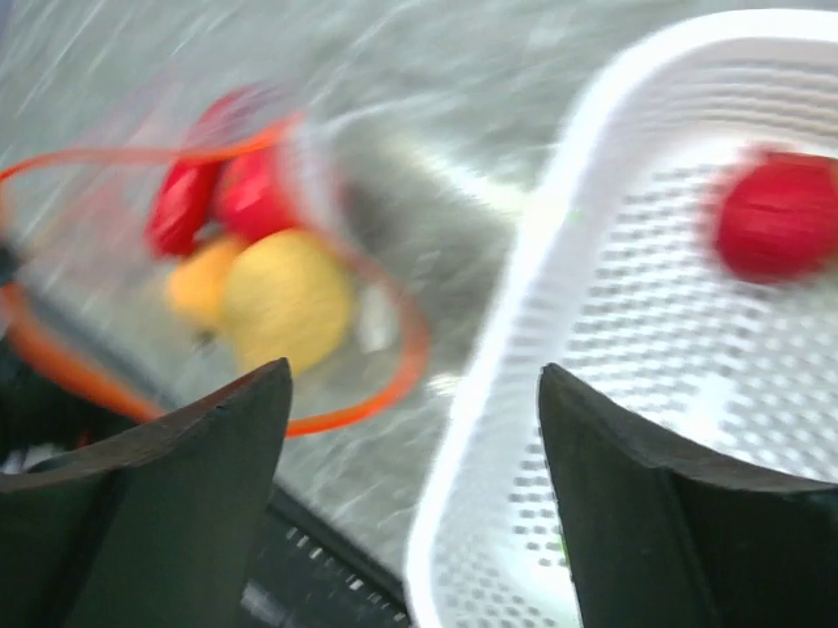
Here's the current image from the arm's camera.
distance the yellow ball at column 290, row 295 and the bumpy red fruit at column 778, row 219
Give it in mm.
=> 237
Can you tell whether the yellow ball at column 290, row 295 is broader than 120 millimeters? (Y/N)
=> N
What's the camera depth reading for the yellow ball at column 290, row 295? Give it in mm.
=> 267
